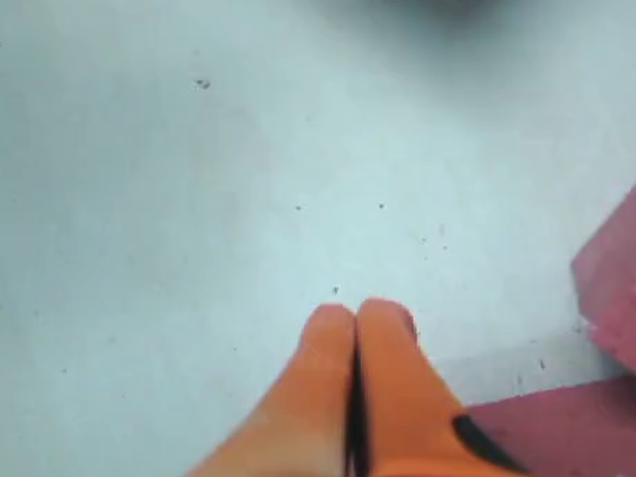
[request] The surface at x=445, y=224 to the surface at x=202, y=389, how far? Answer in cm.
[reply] 10.0
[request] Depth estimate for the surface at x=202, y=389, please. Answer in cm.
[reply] 23.5
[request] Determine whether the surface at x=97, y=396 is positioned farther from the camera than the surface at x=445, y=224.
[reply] Yes
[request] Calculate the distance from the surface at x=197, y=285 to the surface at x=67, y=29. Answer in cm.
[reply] 9.4
